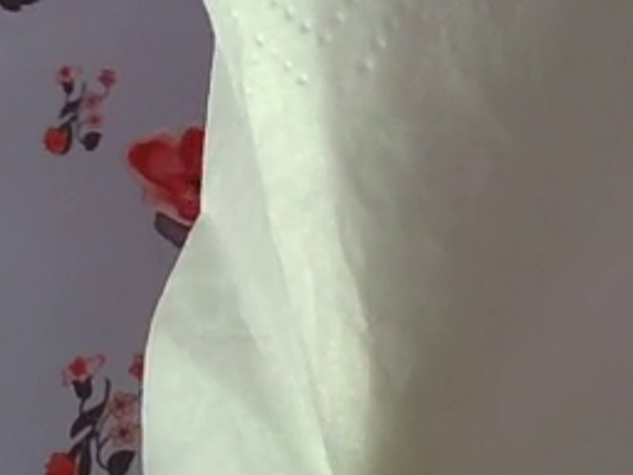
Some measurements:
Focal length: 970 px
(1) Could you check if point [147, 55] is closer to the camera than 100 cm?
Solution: Yes
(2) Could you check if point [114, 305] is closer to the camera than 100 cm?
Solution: Yes
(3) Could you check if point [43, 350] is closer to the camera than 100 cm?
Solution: Yes
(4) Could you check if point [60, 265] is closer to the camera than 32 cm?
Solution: No
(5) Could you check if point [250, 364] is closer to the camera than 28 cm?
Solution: Yes
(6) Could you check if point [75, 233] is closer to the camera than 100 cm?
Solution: Yes
